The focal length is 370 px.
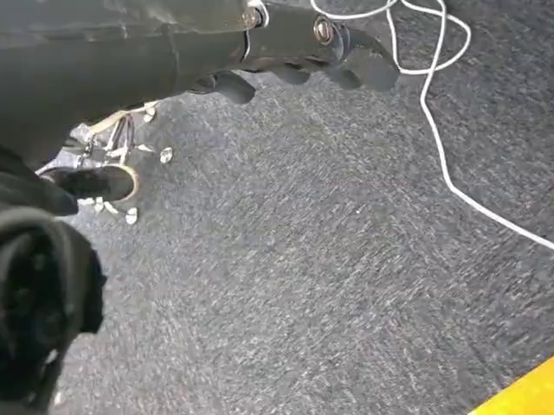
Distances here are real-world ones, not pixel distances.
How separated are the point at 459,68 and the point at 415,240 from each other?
1.025 feet

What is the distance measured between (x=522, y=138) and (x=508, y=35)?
0.19 meters

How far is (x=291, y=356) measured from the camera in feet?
2.23

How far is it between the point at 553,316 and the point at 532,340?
41 millimetres

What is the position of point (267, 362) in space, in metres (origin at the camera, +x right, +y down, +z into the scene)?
(-0.017, 0.297, 0.709)

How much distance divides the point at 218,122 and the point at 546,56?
0.72m

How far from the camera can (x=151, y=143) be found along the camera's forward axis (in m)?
1.16

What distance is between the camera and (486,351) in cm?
48.5

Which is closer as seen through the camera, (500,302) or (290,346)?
(500,302)

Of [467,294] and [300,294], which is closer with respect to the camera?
[467,294]

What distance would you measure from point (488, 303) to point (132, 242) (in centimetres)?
91.7

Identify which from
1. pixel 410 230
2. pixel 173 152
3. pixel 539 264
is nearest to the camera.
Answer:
pixel 539 264

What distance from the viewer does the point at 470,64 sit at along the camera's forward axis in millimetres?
605

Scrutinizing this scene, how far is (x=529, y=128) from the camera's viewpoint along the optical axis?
0.52 meters

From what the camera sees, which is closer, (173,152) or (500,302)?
(500,302)

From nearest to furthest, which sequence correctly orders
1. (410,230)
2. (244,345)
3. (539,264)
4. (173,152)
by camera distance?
(539,264), (410,230), (244,345), (173,152)

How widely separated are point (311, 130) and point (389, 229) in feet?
0.94

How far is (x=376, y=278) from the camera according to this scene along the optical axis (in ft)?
2.01

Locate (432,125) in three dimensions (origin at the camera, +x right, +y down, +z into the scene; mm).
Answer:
(269, -141, 618)

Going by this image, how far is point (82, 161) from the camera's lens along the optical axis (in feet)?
3.99

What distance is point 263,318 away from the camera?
29.12 inches

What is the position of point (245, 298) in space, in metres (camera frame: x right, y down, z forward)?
(-0.063, 0.190, 0.780)

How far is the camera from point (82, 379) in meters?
1.07
